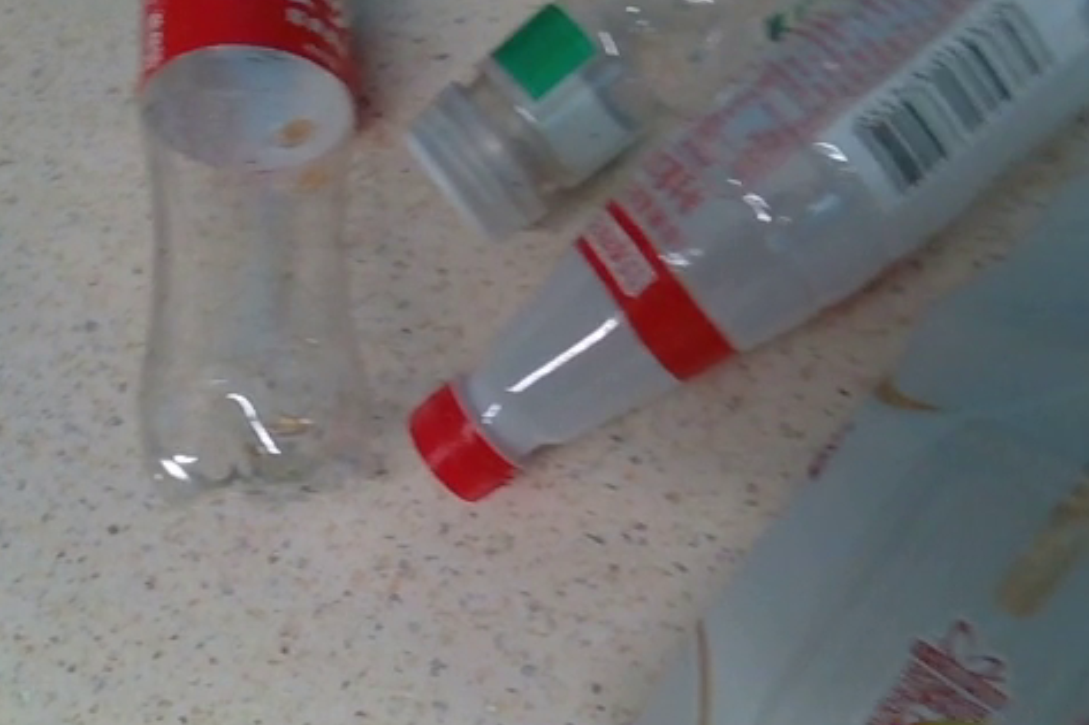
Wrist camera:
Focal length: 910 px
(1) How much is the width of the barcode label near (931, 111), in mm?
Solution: Around 18 mm
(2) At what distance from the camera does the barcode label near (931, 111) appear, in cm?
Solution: Around 17.2 cm
